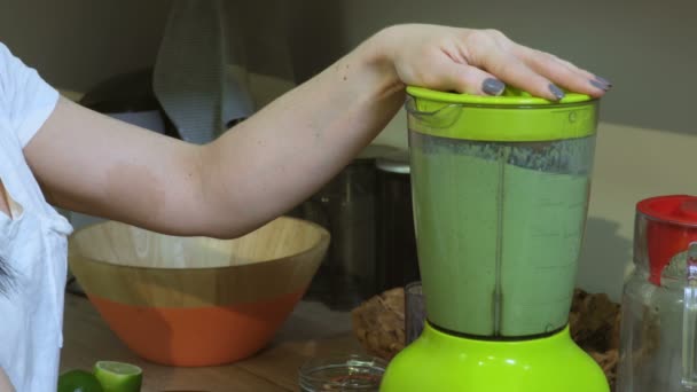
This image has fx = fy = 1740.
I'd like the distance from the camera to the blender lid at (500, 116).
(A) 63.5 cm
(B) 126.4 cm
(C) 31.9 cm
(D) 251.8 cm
B
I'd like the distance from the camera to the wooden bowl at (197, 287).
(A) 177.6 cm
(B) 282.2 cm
A
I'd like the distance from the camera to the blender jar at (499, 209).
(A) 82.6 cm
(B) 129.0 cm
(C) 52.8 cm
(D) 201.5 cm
B
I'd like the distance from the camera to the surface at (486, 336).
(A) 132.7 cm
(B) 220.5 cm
A
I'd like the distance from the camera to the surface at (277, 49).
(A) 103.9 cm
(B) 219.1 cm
B
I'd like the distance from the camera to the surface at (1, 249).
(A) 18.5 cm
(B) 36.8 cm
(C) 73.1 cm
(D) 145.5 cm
D
